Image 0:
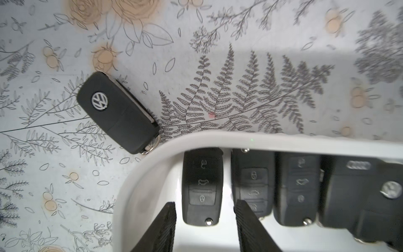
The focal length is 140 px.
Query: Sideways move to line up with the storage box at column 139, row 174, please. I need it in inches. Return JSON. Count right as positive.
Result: {"right_in": -1.1}
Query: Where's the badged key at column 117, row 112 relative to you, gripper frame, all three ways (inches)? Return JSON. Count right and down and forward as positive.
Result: {"right_in": -2.6, "down_in": -1.9, "forward_in": 1.5}
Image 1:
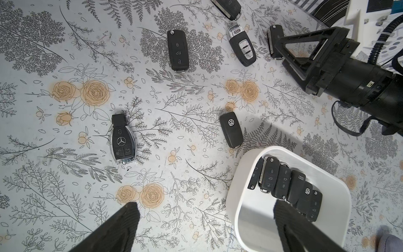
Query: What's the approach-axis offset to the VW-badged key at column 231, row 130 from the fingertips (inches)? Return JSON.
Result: {"estimate_in": 6.9}
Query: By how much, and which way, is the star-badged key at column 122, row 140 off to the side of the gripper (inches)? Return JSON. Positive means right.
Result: {"right_in": -5.0}
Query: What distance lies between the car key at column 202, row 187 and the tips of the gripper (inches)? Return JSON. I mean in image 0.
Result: {"estimate_in": 0.7}
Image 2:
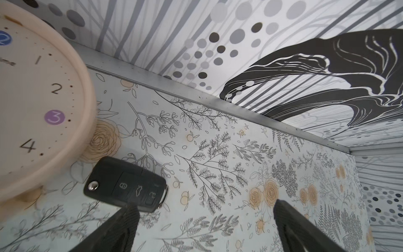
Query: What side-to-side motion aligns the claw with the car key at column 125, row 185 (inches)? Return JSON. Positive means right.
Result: {"right_in": -2.8}
